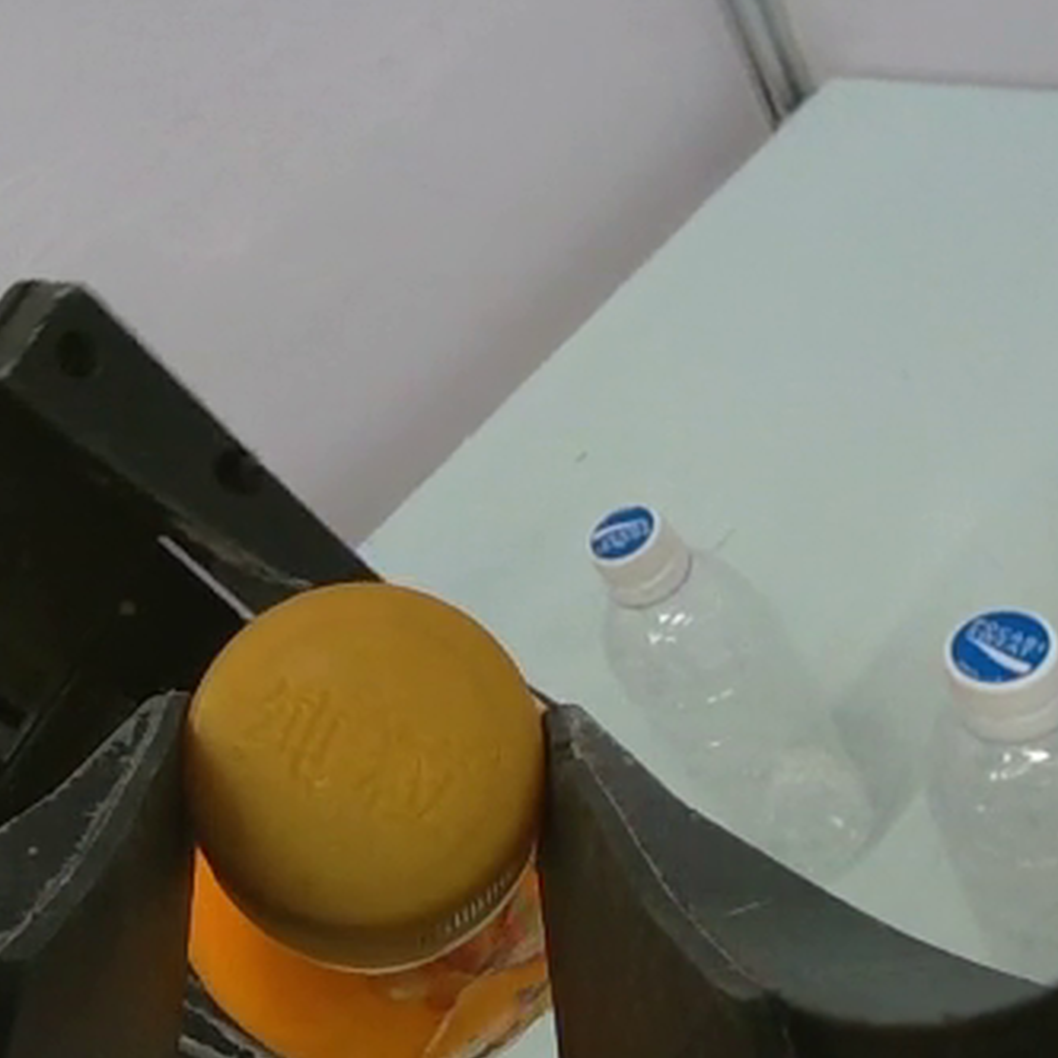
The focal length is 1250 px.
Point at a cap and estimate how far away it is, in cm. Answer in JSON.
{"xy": [1014, 689], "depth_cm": 32.3}
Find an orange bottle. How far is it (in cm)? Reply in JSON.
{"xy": [361, 753], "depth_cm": 12.7}
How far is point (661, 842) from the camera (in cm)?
9.8
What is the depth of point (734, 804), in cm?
52.6
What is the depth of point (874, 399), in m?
0.705
